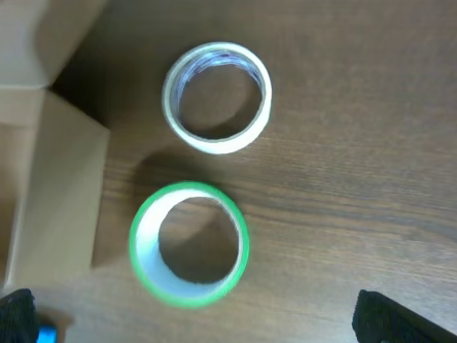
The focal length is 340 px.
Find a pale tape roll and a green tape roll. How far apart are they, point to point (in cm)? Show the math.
Pale tape roll: at (214, 55), depth ≈ 29.3 cm
Green tape roll: at (184, 294), depth ≈ 25.4 cm
Gap in the image plane ≈ 19.8 cm
Depth gap = 29.3 - 25.4 = 3.9 cm
Distance = √(gap in the image plane² + depth gap²) = √(19.8² + 3.9²) = 20.2 cm
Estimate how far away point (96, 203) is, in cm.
30.5
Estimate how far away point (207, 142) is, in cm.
27.4
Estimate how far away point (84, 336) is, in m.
0.303
